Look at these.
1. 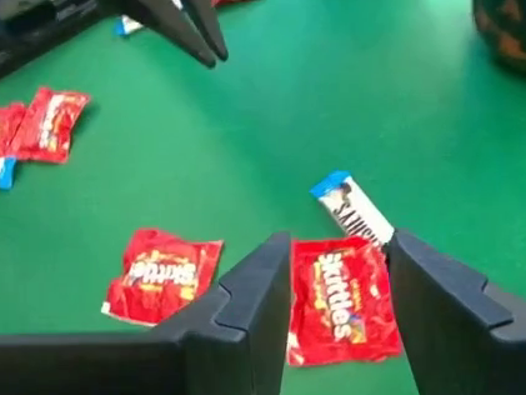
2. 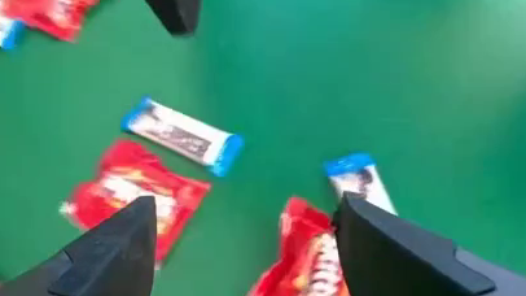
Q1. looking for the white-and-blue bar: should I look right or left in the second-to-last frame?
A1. right

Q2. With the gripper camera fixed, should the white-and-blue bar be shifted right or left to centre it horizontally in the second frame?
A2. right

